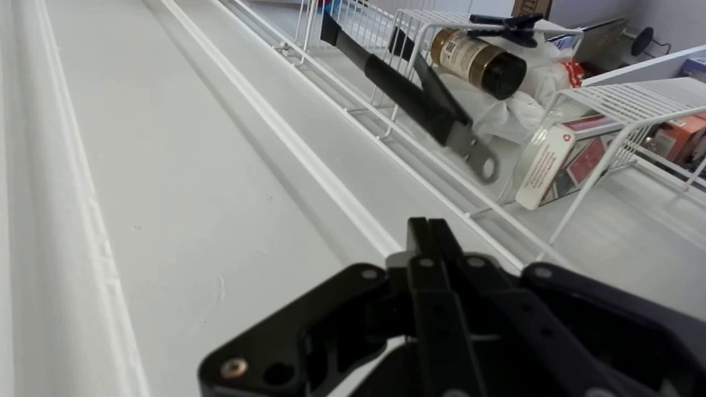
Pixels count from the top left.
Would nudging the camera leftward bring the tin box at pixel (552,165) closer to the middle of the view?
no
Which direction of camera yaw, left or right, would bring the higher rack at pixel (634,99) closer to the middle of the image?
right
